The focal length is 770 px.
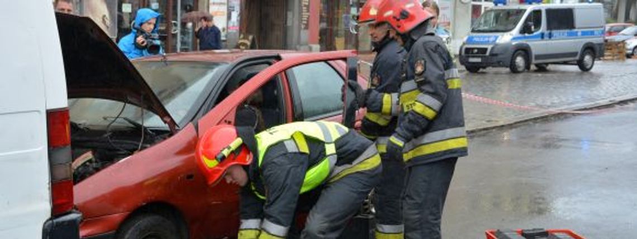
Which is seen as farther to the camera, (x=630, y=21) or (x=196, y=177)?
(x=630, y=21)

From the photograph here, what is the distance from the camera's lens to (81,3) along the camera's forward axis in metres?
11.0

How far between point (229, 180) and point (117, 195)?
2.60 ft

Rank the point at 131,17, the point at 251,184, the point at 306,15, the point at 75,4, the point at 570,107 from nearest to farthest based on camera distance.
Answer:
the point at 251,184 < the point at 75,4 < the point at 570,107 < the point at 131,17 < the point at 306,15

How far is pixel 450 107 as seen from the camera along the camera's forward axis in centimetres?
429

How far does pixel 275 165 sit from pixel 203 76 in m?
1.72

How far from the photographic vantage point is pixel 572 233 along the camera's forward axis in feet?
13.5

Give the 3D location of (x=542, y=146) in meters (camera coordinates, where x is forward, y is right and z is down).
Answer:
(9.66, 2.83, 0.34)

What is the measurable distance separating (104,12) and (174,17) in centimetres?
555

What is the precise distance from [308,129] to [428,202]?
1001 millimetres

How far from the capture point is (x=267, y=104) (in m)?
4.94

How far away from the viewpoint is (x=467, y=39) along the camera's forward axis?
2075 cm

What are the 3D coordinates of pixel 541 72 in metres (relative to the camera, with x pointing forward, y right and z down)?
(21.55, 6.25, -1.32)

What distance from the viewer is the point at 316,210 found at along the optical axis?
12.0 feet

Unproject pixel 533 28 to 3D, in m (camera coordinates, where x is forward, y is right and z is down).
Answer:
(21.02, 5.90, -2.49)

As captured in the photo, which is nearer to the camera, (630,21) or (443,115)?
(443,115)

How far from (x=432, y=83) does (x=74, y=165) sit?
78.2 inches

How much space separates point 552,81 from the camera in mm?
18578

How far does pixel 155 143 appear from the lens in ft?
14.3

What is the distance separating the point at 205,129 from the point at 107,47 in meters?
0.74

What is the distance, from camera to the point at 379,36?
4902mm

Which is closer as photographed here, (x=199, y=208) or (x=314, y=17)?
(x=199, y=208)

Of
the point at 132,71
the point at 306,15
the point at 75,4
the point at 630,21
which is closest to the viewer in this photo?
the point at 132,71
